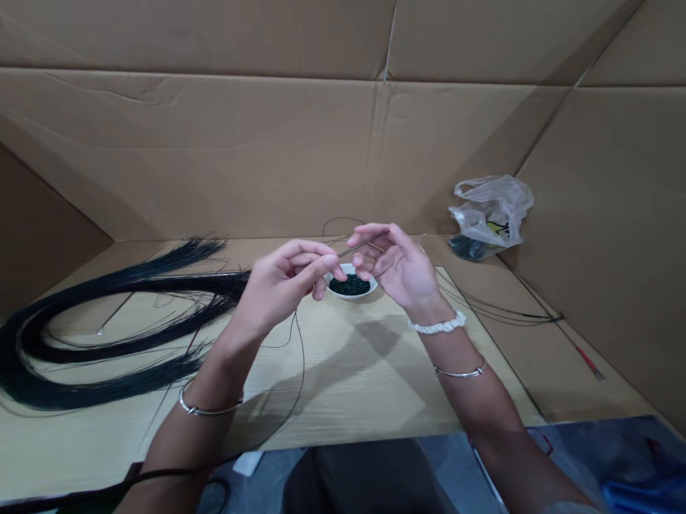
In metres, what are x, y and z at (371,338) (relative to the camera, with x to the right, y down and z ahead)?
(0.053, 0.200, 0.409)

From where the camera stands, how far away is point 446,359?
256mm

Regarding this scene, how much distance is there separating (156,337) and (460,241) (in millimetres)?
720

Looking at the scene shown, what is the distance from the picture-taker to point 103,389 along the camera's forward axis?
1.106ft

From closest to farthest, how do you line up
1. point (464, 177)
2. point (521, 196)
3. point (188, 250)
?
point (521, 196), point (464, 177), point (188, 250)

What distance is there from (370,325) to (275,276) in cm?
30.6

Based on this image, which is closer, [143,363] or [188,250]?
[143,363]

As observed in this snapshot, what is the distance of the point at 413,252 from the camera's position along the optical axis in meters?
0.214

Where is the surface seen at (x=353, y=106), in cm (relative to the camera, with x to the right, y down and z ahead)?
(2.2, -38.2, 43.2)

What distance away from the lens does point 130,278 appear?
52.8cm

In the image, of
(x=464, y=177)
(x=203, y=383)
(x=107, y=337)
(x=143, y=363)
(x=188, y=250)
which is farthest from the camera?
(x=188, y=250)

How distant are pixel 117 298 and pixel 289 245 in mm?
535

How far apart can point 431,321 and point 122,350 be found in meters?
0.509

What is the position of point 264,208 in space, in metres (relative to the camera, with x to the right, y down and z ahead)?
(-0.212, -0.174, 0.616)

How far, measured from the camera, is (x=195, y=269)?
21.50 inches

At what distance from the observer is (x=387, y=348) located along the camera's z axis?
39.6 centimetres

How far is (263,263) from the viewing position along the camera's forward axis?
200 millimetres

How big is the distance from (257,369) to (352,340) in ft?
0.550

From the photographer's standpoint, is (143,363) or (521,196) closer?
(143,363)

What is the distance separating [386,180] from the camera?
0.547m

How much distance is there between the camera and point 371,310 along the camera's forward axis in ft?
1.519

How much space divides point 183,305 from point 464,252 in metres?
0.683
